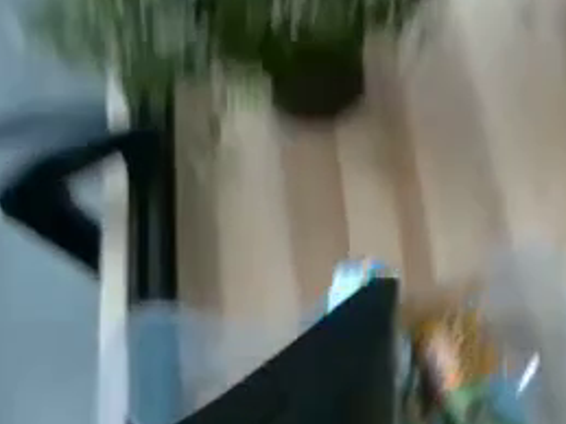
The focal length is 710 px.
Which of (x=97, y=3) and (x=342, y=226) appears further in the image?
(x=342, y=226)

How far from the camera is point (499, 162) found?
1.246 ft

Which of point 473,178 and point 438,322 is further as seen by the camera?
point 473,178

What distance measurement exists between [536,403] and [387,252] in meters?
0.109

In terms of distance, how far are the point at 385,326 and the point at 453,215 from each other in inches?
11.71

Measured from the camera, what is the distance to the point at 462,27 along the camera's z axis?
0.421 m

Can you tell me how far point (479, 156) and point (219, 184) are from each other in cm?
14.9

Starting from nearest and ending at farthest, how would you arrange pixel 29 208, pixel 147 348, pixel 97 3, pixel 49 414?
pixel 97 3
pixel 147 348
pixel 29 208
pixel 49 414

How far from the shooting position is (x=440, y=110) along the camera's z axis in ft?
1.320

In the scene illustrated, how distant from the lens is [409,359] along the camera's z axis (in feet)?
1.022

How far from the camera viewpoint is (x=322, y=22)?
305 mm

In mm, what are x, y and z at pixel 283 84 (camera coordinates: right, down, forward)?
(2, -71, 402)

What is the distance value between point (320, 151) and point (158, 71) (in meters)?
0.119

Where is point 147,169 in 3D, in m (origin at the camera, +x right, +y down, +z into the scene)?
(-0.072, -0.024, 0.421)

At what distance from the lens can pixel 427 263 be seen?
0.369 meters

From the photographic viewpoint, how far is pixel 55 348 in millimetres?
1361

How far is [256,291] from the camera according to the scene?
38.9 cm

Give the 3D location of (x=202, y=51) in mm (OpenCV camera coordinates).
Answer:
(-32, -68, 313)

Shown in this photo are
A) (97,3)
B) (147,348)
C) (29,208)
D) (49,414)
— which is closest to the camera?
(97,3)

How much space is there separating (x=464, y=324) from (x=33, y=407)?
116.5 centimetres

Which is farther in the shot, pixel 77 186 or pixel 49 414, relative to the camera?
pixel 49 414

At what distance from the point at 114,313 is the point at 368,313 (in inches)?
12.05

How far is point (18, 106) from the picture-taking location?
1614mm
